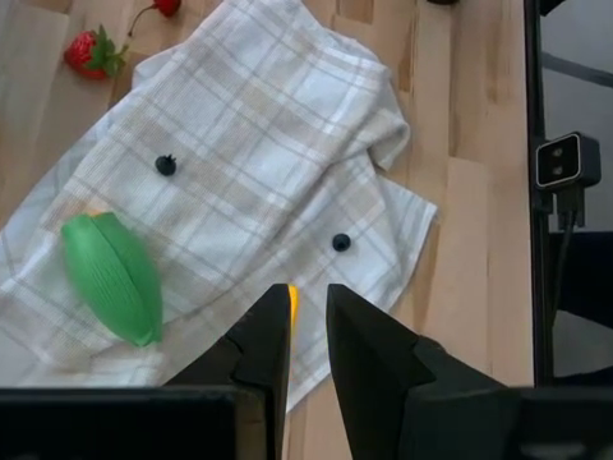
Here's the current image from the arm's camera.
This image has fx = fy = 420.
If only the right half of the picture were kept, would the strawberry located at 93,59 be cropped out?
yes
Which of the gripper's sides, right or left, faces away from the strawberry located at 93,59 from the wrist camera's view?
right
